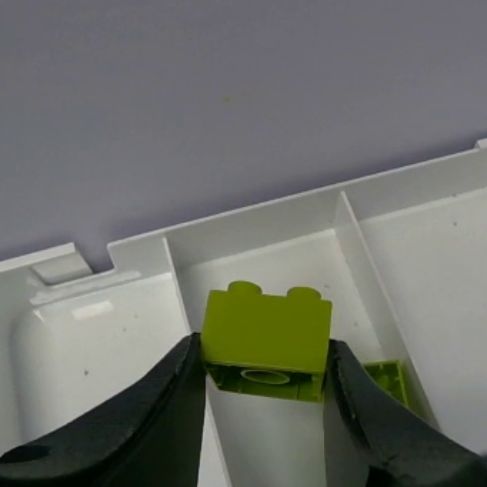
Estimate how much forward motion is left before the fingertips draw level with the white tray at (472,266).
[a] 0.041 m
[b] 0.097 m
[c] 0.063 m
[b]
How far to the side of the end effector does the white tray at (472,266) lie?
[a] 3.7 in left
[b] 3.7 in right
[b]
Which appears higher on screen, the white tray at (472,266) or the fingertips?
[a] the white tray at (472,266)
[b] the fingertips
[a]
